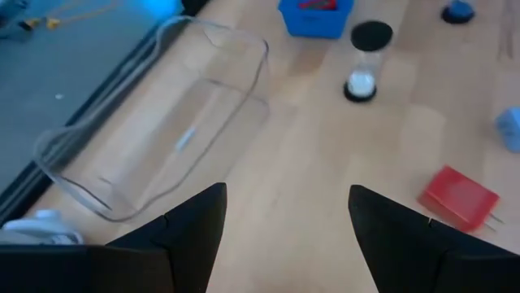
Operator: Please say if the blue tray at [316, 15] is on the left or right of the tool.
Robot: right
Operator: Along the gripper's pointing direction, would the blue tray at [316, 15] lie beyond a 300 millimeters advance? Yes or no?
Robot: yes
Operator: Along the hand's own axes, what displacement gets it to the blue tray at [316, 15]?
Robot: 74 millimeters to the right, 113 millimeters up, 364 millimeters forward
